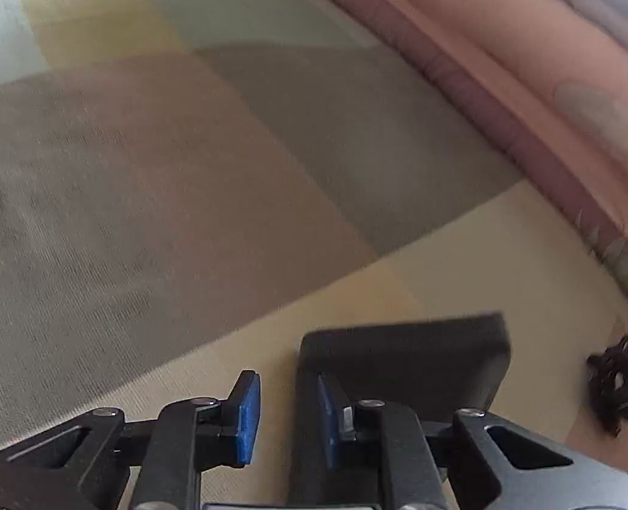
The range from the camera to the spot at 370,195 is three hundred nineteen millimetres.
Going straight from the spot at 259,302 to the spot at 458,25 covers four hundred eleven millimetres.
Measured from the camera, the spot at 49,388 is one hundred fifty-seven millimetres away.
